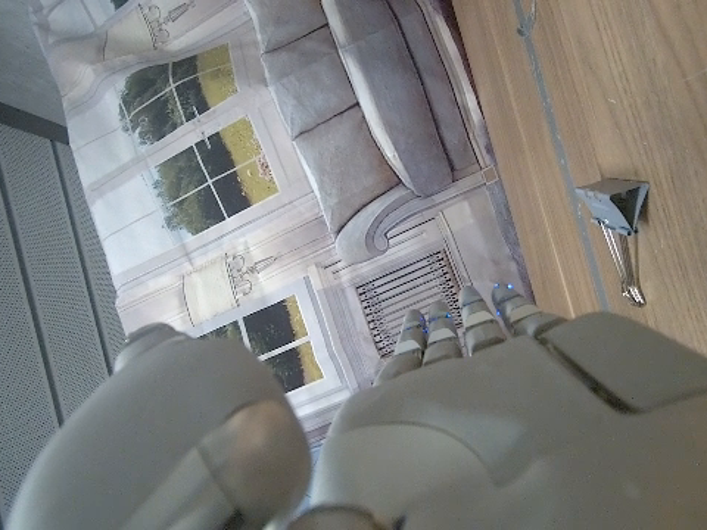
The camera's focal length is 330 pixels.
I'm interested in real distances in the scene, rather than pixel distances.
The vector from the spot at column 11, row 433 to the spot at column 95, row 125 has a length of 102 cm.
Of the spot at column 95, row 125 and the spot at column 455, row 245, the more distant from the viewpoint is the spot at column 95, row 125.
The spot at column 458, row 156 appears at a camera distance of 64 cm.
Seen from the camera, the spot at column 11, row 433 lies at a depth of 118 cm.
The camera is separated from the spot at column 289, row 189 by 72 cm.
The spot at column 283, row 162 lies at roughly 71 cm from the camera.
